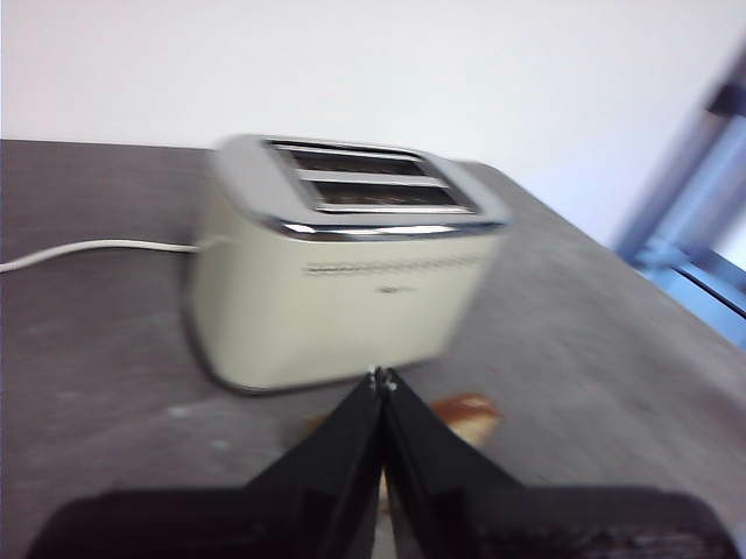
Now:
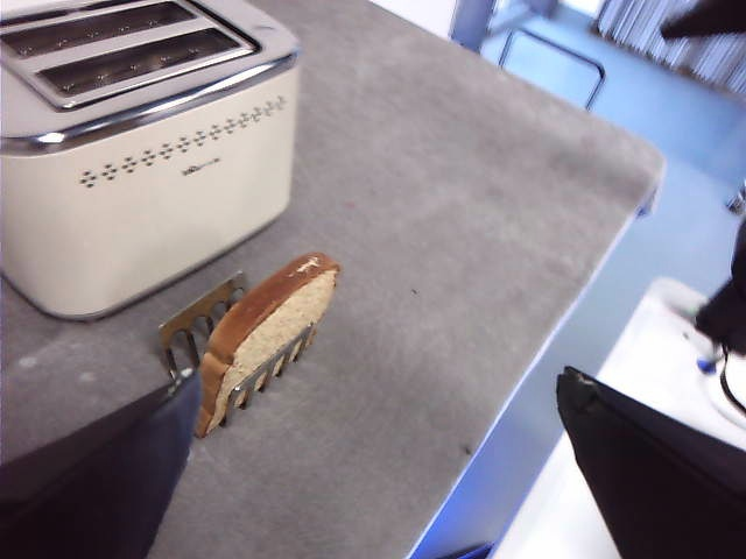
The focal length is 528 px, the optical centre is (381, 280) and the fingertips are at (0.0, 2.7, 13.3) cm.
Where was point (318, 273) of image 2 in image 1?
[484, 416]
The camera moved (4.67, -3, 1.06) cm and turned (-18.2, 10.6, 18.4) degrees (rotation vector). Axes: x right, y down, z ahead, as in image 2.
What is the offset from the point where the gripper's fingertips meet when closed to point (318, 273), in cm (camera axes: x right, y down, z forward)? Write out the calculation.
Match in image 1: (484, 416)
Lens distortion: small
With the camera's turn undone = (484, 416) rotated by (18.2, -10.6, -18.4) degrees = (394, 224)
Parallax in x = 394 − 318 = 76 px
Pixels from centre = 394 − 381 = 13 px
Depth = (focal length × move right − pixels from centre × move ahead) / parallax = (528 × 4.67 − 13 × 1.06) / 76 = (2465.76 − 13.78) / 76 = 2451.98 / 76 = 32.3 cm
Right of the camera = (x − centre x) × depth / focal length = (318 − 381) × 32.3 / 528 = -3.9 cm
Down from the camera = (y − centre y) × depth / focal length = (273 − 280) × 32.3 / 528 = -0.4 cm
Offset = (right, down, depth) − fingertips = (-3.9, -0.4, 32.3) − (0.0, 2.7, 13.3) = (-3.9, -3.1, 19.0) cm
If I closed now, would that point be between the fingertips? no
